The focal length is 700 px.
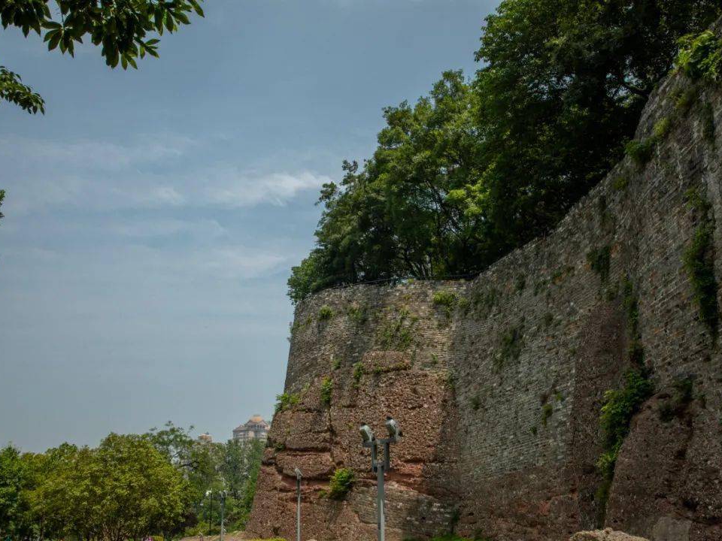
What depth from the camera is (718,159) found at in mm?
11308

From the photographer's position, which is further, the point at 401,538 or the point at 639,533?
the point at 401,538

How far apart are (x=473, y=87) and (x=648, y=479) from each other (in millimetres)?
19763

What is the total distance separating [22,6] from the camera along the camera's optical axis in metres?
6.03

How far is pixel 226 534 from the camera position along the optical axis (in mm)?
49740

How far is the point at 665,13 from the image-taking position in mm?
19560

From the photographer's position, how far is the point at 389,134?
3453cm

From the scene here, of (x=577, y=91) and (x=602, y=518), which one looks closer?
(x=602, y=518)

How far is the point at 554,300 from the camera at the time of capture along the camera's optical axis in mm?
18520

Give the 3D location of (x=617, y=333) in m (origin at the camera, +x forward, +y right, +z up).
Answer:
(14.58, 5.31, -1.30)

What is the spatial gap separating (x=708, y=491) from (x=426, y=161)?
75.7ft

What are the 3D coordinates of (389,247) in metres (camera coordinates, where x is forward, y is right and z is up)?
(35.65, 1.47, 1.16)

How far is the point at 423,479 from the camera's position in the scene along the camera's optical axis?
2234 centimetres

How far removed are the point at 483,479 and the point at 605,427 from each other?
297 inches

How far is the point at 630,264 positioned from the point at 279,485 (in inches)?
624

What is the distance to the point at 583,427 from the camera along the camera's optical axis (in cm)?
1511

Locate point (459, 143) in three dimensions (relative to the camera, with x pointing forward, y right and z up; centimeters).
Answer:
(3055, 426, 553)

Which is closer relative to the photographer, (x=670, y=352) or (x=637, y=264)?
(x=670, y=352)

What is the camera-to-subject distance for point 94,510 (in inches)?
1181

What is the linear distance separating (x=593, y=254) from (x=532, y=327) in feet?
11.0

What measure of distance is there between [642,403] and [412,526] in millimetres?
11218

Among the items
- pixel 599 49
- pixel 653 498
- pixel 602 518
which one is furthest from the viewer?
pixel 599 49

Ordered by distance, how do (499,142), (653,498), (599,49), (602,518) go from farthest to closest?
(499,142), (599,49), (602,518), (653,498)
